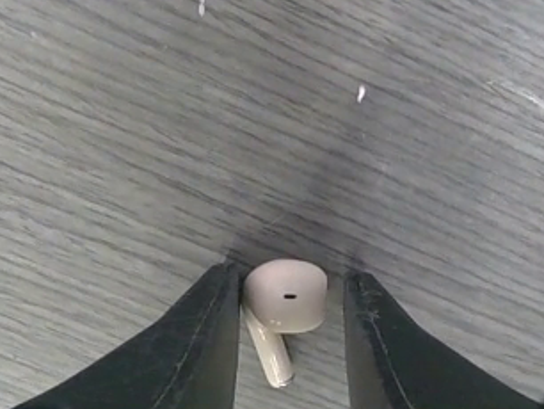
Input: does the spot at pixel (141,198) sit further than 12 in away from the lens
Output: nope
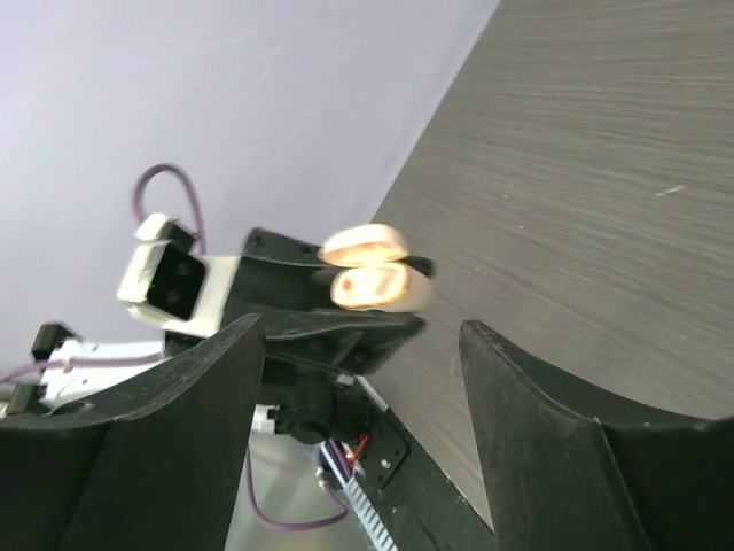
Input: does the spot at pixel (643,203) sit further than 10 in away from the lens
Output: yep
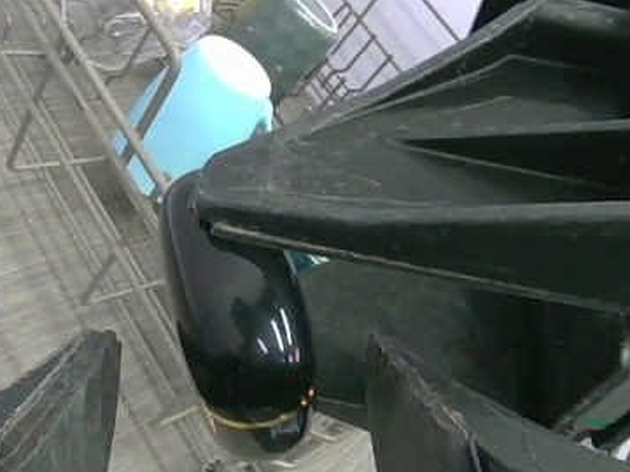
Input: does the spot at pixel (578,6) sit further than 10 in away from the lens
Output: nope
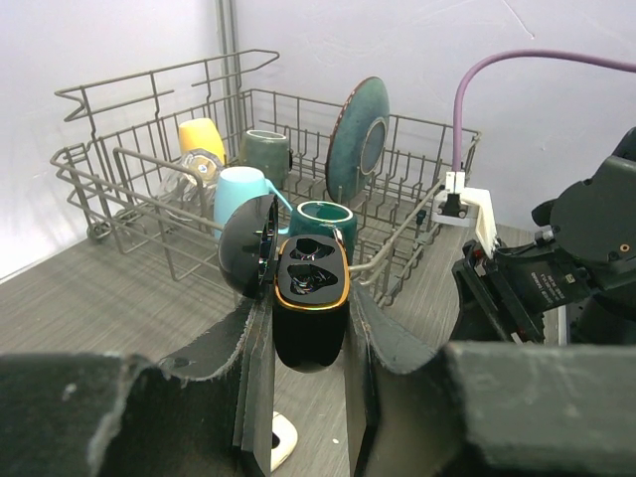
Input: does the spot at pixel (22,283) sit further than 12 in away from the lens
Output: yep
